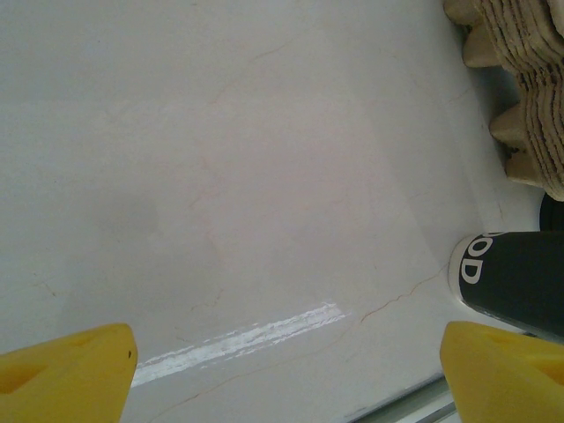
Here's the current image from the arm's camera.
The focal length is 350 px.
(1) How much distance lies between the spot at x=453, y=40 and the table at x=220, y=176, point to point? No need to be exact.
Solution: roughly 231mm
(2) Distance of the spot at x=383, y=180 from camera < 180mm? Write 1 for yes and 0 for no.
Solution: 0
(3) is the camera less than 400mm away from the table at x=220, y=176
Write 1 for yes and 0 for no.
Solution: 1
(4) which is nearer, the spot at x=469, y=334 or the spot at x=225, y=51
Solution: the spot at x=469, y=334
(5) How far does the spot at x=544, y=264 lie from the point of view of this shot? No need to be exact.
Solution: roughly 213mm
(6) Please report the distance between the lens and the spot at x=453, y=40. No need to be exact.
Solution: roughly 286mm
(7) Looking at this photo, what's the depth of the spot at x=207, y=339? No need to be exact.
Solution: roughly 202mm
